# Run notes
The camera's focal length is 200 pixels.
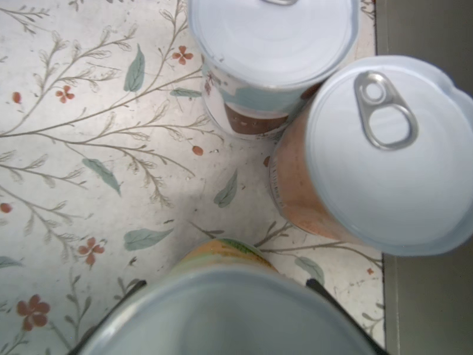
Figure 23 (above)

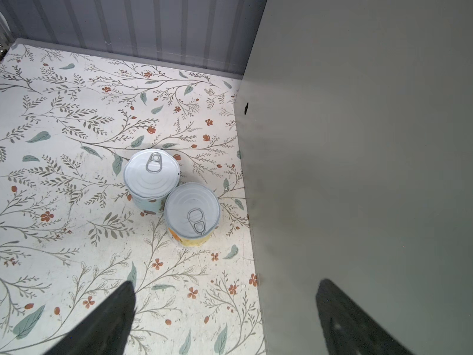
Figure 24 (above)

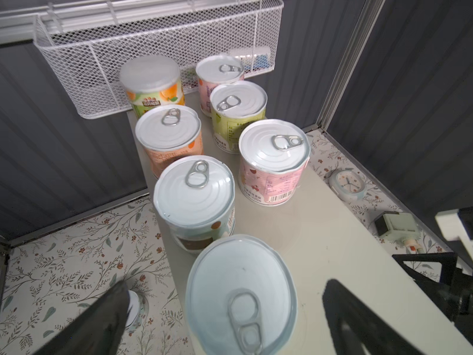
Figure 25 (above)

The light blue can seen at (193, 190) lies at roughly 7.2 inches from the camera.
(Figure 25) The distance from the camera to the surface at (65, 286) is 19.3 inches.
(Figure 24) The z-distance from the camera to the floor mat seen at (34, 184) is 11.0 inches.
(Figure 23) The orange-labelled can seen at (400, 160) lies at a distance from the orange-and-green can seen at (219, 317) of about 3.4 inches.
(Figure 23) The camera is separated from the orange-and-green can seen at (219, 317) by 2.2 inches.
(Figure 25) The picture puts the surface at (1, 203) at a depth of 19.0 inches.
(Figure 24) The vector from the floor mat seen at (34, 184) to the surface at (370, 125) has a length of 16.4 inches.
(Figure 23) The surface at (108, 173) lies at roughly 5.1 inches from the camera.
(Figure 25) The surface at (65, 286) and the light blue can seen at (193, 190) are 22.3 inches apart.
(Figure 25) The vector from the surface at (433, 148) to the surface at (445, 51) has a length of 8.9 inches.
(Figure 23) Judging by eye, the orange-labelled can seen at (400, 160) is 3.2 inches from the camera.
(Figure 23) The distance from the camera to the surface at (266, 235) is 5.2 inches.
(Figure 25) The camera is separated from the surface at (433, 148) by 22.9 inches.
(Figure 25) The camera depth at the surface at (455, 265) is 11.9 inches.
